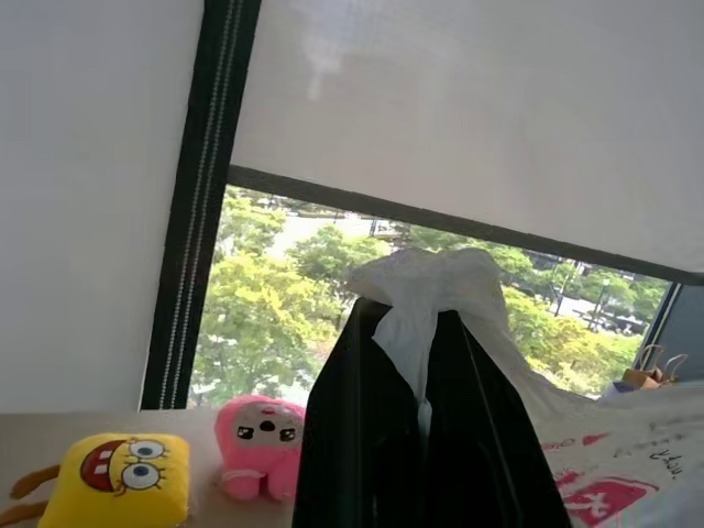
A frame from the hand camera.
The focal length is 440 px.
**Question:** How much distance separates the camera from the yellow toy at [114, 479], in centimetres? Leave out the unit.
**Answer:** 32.3

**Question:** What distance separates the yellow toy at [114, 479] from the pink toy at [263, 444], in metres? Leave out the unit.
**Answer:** 0.122

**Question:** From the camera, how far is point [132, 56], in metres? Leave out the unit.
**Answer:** 0.545

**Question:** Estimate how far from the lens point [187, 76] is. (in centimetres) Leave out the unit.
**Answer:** 57.7

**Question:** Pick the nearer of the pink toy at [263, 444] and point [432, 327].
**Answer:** point [432, 327]

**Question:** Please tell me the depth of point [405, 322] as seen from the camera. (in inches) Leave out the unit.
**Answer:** 3.0

